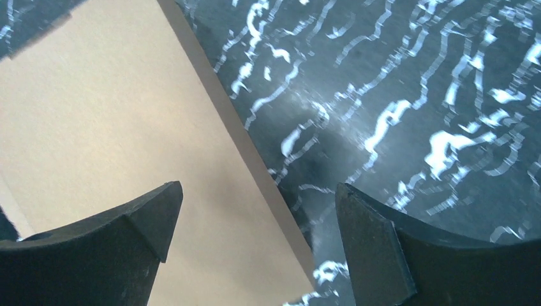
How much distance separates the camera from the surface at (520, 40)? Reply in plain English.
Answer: It's roughly 0.217 m from the lens.
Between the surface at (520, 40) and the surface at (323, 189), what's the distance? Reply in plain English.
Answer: About 0.196 m apart.
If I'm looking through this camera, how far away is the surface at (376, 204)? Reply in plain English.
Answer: About 0.107 m from the camera.
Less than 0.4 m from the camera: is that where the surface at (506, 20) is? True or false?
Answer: True
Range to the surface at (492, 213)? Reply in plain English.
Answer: Close to 0.234 m.
